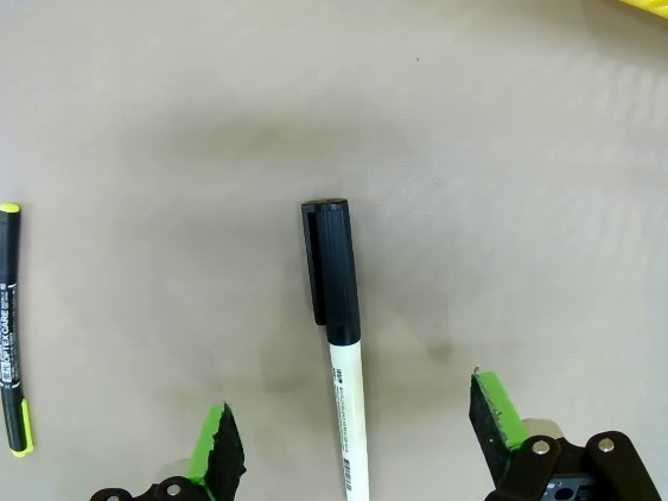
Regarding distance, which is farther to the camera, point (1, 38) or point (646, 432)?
point (646, 432)

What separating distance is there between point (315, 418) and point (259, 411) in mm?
23

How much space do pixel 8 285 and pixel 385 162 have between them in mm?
166

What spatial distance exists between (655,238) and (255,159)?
0.17 m

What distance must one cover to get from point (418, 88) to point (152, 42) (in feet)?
0.32

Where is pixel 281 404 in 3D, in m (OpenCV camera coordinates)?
(-0.021, 0.063, 0.167)

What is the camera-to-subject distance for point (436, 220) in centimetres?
15.1

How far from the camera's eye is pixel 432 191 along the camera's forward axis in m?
0.15

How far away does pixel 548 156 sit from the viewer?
0.481 ft

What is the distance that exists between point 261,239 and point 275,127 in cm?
4.0

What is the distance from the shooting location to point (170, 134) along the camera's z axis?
0.14 m

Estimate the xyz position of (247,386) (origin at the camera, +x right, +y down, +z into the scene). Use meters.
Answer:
(-0.035, 0.055, 0.165)

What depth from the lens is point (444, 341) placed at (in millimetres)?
162

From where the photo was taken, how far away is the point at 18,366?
0.16 m

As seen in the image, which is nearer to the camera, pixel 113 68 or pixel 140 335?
pixel 113 68

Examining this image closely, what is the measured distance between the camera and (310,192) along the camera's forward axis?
5.85 inches

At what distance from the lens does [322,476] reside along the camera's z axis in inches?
6.92

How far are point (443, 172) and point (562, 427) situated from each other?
0.444ft

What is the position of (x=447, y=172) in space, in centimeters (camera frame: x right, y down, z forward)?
(4.1, -2.8, 14.8)

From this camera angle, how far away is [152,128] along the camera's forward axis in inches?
5.62

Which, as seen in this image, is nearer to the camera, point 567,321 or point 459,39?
point 459,39
